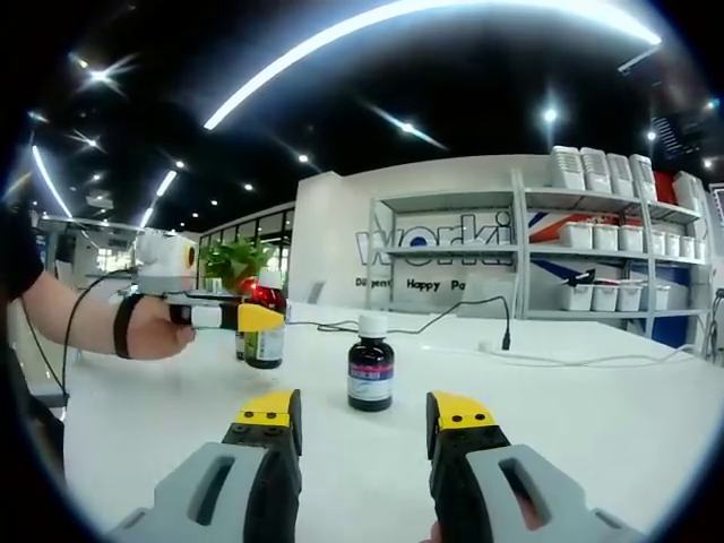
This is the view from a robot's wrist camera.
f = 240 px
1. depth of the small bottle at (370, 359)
The camera is 21.9 cm from the small bottle at (370, 359).
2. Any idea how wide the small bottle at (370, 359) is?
4.3 cm wide.
